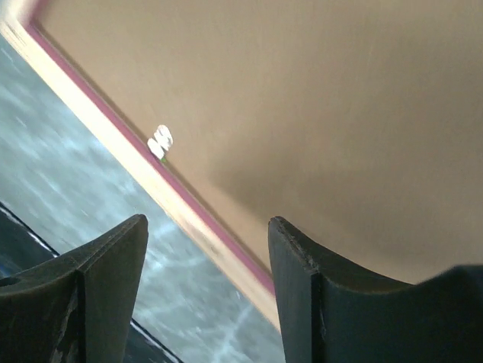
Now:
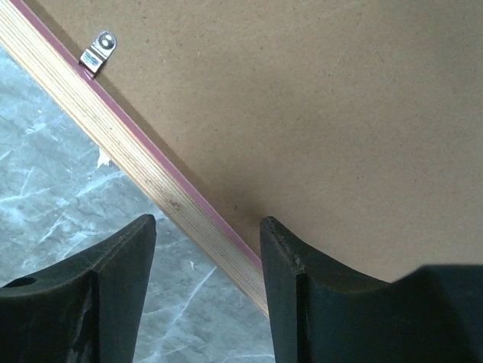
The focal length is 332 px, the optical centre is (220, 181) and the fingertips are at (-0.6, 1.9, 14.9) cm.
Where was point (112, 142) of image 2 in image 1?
[169, 203]
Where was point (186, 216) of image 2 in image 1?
[224, 258]
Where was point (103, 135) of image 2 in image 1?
[163, 198]
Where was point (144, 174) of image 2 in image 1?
[191, 229]
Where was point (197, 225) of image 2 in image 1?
[231, 267]
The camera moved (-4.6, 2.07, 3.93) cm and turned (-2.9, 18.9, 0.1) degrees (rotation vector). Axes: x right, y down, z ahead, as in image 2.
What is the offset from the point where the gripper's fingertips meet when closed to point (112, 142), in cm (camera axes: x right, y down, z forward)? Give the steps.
Same point in image 1: (169, 203)
Lens distortion: small
Corrected for the turn = (169, 203) rotated by (2.9, -18.9, -0.1) degrees = (46, 188)
Disparity in x = 46 - 112 = -66 px
Pixels from centre = 46 - 220 = -174 px
Depth = (focal length · move right - pixels from centre · move ahead) / disparity = (332 · (-4.6) - (-174) · 3.93) / (-66) = (-1527.2 - (-683.82)) / (-66) = -843.38 / (-66) = 12.8 cm
Right of the camera = (x - centre x) · depth / focal length = (112 - 220) · 12.8 / 332 = -4.2 cm
Down from the camera = (y - centre y) · depth / focal length = (142 - 181) · 12.8 / 332 = -1.5 cm
From the fingertips = (right, down, depth) - fingertips = (-4.2, -1.5, 12.8) - (-0.6, 1.9, 14.9) = (-3.6, -3.4, -2.1) cm
Is that point where the fingertips would close? no
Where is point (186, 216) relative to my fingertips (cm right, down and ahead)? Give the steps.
Same point in image 1: (224, 258)
Lens distortion: small
Corrected for the turn = (224, 258) rotated by (2.9, -18.9, -0.1) degrees = (111, 244)
Disparity in x = 111 - 186 = -75 px
Pixels from centre = 111 - 220 = -109 px
Depth = (focal length · move right - pixels from centre · move ahead) / disparity = (332 · (-4.6) - (-109) · 3.93) / (-75) = (-1527.2 - (-428.37)) / (-75) = -1098.83 / (-75) = 14.7 cm
Right of the camera = (x - centre x) · depth / focal length = (186 - 220) · 14.7 / 332 = -1.5 cm
Down from the camera = (y - centre y) · depth / focal length = (216 - 181) · 14.7 / 332 = 1.5 cm
From the fingertips = (right, down, depth) - fingertips = (-1.5, 1.5, 14.7) - (-0.6, 1.9, 14.9) = (-0.9, -0.4, -0.2) cm
Is that point where the fingertips would close? yes
